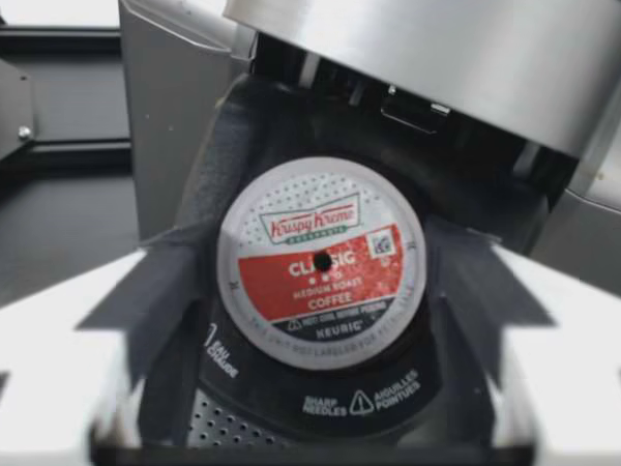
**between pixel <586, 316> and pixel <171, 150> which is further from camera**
That would be pixel <171, 150>.

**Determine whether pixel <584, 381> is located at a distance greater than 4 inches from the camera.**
No.

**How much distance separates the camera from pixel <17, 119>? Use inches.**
Roughly 21.1 inches from the viewpoint.

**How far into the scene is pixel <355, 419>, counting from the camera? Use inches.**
It's roughly 5.9 inches from the lens.

